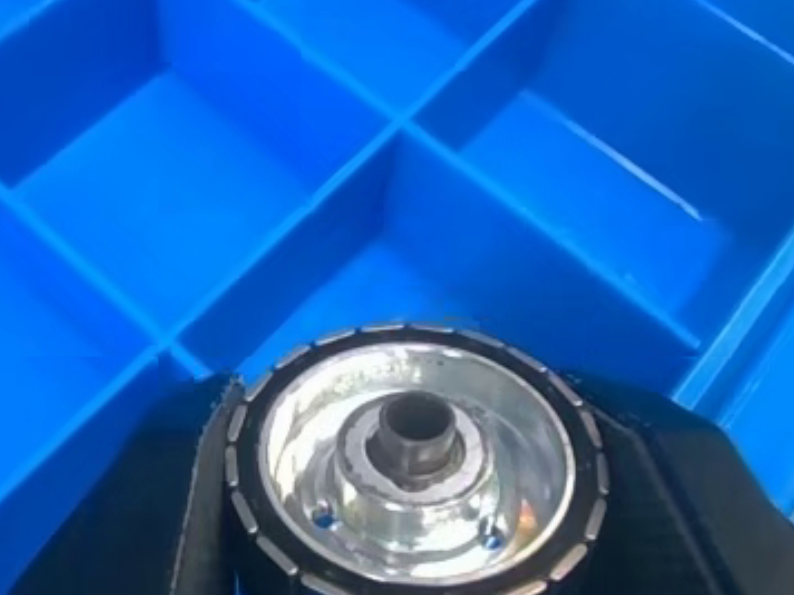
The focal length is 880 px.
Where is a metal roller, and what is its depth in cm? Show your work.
Position in the image: (418, 478)
Endpoints: (232, 515), (595, 533)
Apparent size = √((595 − 232)² + (533 − 515)²) = 363 px
Real size ≈ 3.4 cm
Distance from the camera = focal length × real size ÷ apparent size = 880 × 3.4 ÷ 363 = 8.2 cm
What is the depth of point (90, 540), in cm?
7.3
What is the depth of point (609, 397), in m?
0.094
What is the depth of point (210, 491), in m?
0.085
